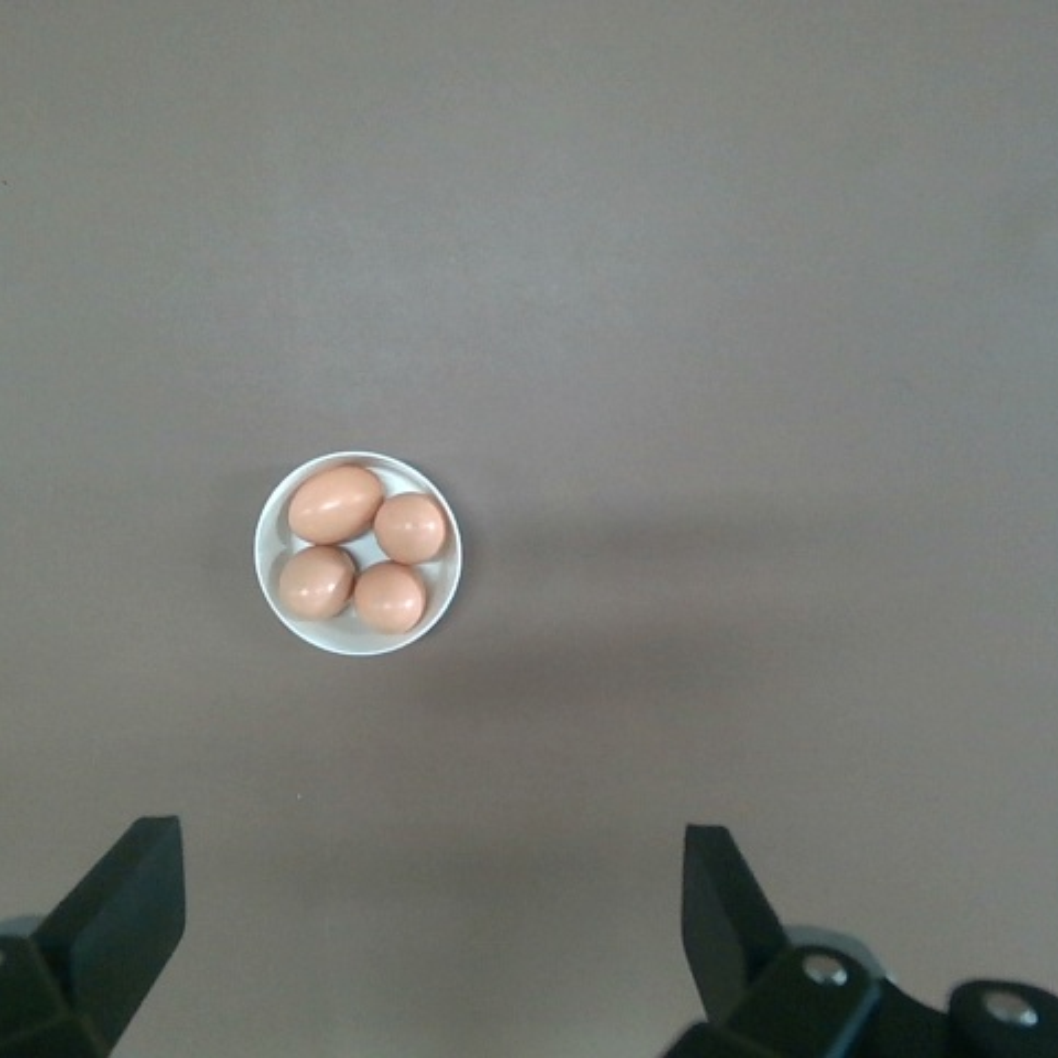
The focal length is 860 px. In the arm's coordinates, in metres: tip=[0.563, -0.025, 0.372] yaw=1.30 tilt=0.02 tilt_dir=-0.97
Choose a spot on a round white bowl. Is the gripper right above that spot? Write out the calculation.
Round white bowl: at (448, 563)
Going straight down, the gripper lands at: (481, 549)
Gap right in the picture ≈ -0.018 m
Gap up in the picture ≈ -0.002 m
Picture right, in the arm's axes = (cos(yaw), sin(yaw)) = (cos(1.30), sin(1.30)) = (0.267, 0.964)
Picture up, in the arm's axes = (-sin(yaw), cos(yaw)) = (-0.964, 0.267)
Move = gap right × picture right + gap up × picture up = -0.018 × (0.267, 0.964) + (-0.002) × (-0.964, 0.267) = (-0.003, -0.018) m
Target = tip + move = (0.563, -0.025) + (-0.003, -0.018) = (0.560, -0.043) m
Length of the move = √((-0.003)² + (-0.018)²) = 0.018 m
Lined up (within 0.02 m)? 0.018 < 0.02, so yes
